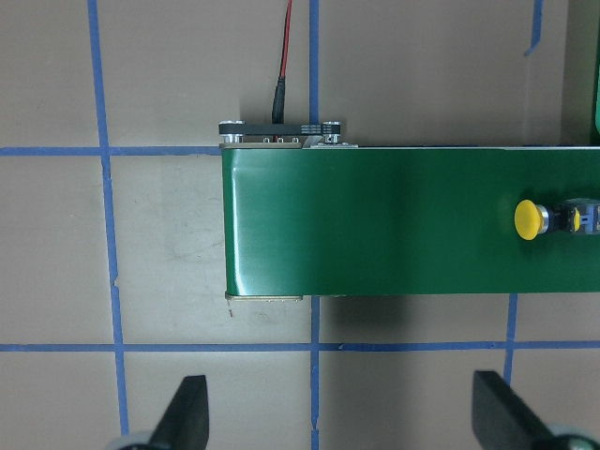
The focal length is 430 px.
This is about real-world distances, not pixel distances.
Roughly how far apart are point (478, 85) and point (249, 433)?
503 millimetres

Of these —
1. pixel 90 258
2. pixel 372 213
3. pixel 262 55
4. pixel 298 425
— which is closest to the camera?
pixel 372 213

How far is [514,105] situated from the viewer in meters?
0.491

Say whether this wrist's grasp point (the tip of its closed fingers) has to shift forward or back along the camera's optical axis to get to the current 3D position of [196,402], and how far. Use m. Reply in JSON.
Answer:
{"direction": "back", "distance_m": 0.029}

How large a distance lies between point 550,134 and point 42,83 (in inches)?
22.70

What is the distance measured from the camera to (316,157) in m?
0.427

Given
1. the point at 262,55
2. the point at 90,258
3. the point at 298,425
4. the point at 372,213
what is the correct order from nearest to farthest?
the point at 372,213 → the point at 262,55 → the point at 90,258 → the point at 298,425

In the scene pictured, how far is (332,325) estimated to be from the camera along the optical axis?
1.745ft

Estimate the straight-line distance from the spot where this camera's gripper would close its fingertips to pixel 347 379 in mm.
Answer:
408

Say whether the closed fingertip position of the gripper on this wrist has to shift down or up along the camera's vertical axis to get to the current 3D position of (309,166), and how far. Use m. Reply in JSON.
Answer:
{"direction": "up", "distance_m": 0.117}

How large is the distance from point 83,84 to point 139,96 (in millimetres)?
62

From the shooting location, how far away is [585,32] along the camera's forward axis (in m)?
0.478

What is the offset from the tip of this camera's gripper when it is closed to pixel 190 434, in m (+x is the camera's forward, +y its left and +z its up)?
(-0.036, 0.044, -0.002)

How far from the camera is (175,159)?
19.64 inches

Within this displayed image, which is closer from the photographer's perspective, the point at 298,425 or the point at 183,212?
the point at 183,212

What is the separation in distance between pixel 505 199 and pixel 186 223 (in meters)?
0.349

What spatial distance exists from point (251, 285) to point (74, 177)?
0.811 feet

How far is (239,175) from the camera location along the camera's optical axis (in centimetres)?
42.9

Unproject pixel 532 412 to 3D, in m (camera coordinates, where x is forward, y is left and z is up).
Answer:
(0.117, -0.062, -0.050)

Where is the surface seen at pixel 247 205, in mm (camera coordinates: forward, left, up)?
(434, 54, 21)

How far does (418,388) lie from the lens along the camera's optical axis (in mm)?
547

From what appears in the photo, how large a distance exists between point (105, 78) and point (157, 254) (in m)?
0.206

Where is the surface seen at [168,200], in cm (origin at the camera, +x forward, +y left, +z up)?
(50.6, 15.6, 3.1)

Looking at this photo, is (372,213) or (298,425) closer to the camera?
(372,213)

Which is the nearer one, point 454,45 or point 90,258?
point 454,45

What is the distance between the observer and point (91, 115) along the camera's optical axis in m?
0.490

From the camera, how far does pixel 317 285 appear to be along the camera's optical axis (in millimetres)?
446
